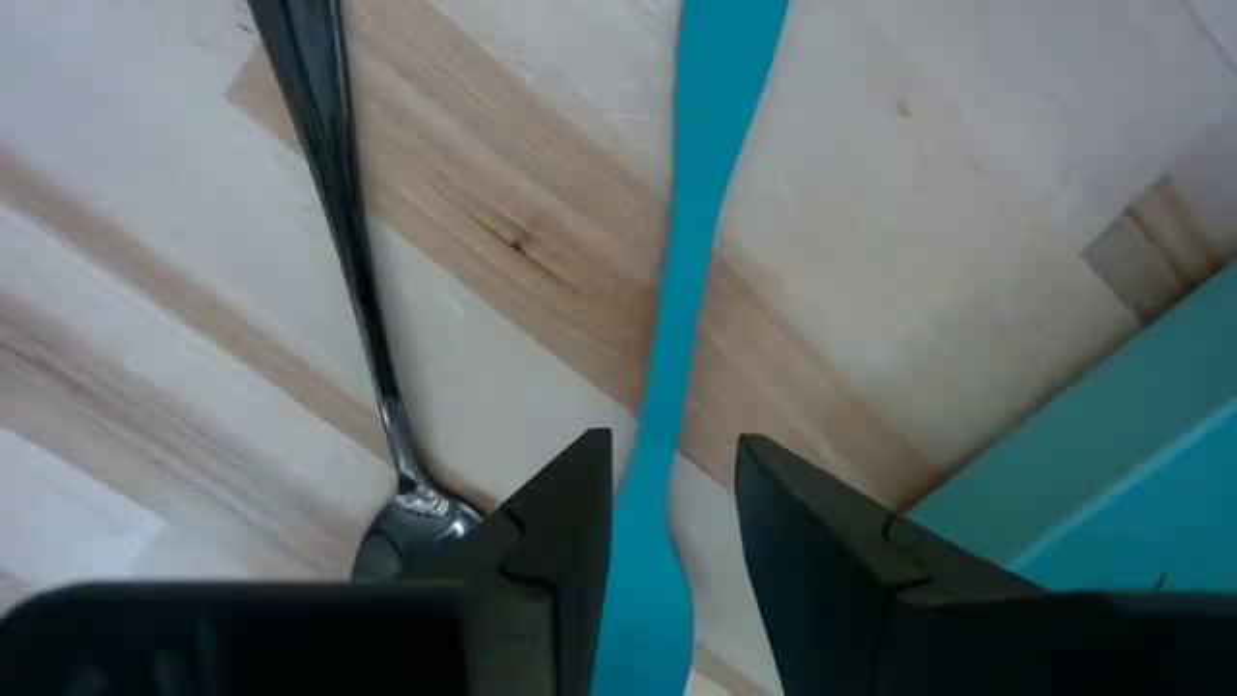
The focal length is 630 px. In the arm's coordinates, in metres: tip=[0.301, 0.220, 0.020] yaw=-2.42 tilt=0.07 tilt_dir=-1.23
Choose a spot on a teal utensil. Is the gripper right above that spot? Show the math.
Teal utensil: pixel (677, 329)
Going straight down, the gripper lands at: (664, 395)
Offset right in the picture: about 0.002 m
Offset up in the picture: about 0.014 m
Picture right, in the arm's axes = (cos(yaw), sin(yaw)) = (cos(-2.42), sin(-2.42)) = (-0.751, -0.661)
Picture up, in the arm's axes = (-sin(yaw), cos(yaw)) = (0.661, -0.751)
Move = offset right * picture right + offset up * picture up = 0.002 * (-0.751, -0.661) + 0.014 * (0.661, -0.751) = (0.008, -0.012) m
Target = tip + move = (0.301, 0.220) + (0.008, -0.012) = (0.309, 0.208) m
Distance to move = sqrt(0.008^2 + (-0.012)^2) = 0.014 m
Lined up (within 0.02 m)? 0.014 < 0.02, so yes
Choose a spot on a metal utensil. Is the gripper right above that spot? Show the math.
Metal utensil: pixel (348, 252)
Going straight down, the gripper lands at: (664, 395)
Offset right in the picture: about -0.064 m
Offset up in the picture: about 0.031 m
Picture right, in the arm's axes = (cos(yaw), sin(yaw)) = (cos(-2.42), sin(-2.42)) = (-0.751, -0.661)
Picture up, in the arm's axes = (-sin(yaw), cos(yaw)) = (0.661, -0.751)
Move = offset right * picture right + offset up * picture up = -0.064 * (-0.751, -0.661) + 0.031 * (0.661, -0.751) = (0.069, 0.019) m
Target = tip + move = (0.301, 0.220) + (0.069, 0.019) = (0.370, 0.239) m
Distance to move = sqrt(0.069^2 + 0.019^2) = 0.072 m
Lined up (within 0.02 m)? 0.072 >= 0.02, so no
